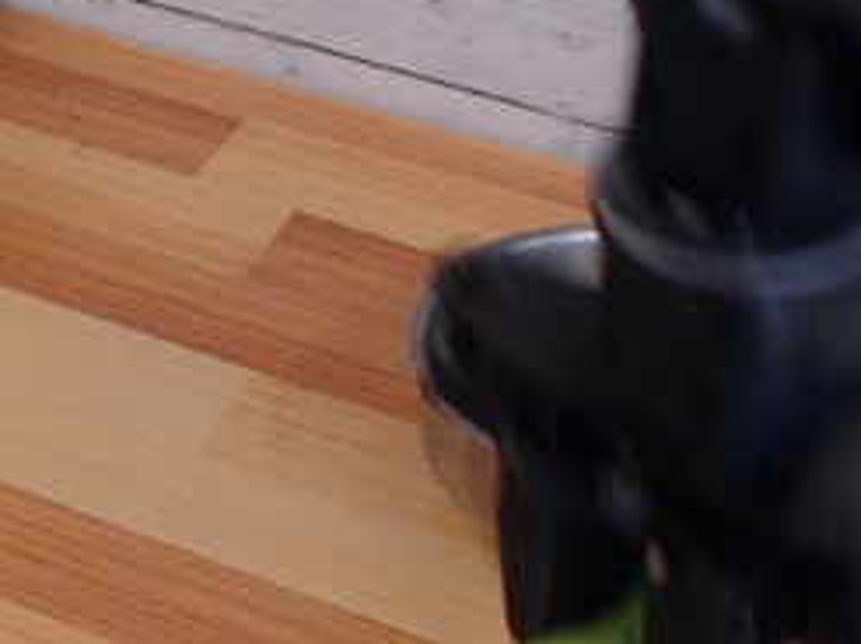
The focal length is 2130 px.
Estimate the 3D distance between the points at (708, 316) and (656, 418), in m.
0.025
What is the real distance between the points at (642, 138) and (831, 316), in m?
0.041
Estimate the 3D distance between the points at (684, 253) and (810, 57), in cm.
3.3
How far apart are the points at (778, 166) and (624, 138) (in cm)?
2.7
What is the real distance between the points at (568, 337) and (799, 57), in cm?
8.5
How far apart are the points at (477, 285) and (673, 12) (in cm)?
8.1
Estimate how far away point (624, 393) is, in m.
0.318
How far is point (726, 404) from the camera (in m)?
0.302
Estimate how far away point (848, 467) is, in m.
0.316
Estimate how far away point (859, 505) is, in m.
0.311
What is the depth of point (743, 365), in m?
0.295
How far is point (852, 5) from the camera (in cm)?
26.1
